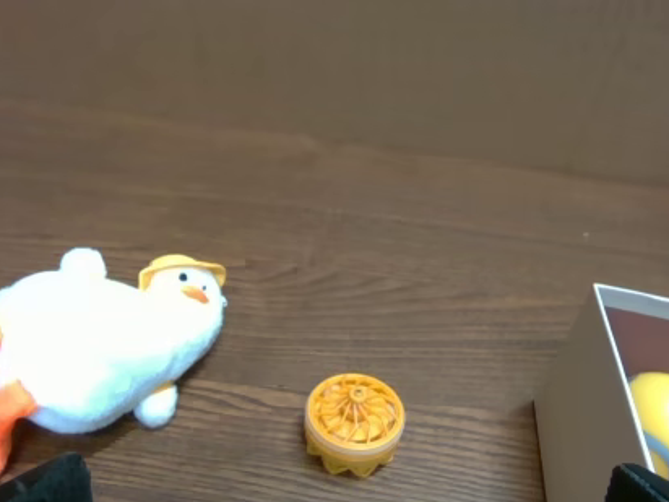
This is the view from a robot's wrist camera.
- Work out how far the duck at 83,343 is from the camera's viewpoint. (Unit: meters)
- roughly 0.236 m
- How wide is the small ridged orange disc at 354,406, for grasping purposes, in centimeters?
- roughly 4.9 cm
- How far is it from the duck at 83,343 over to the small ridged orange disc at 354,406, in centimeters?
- roughly 13.3 cm
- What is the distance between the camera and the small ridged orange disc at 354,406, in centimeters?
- roughly 27.5 cm
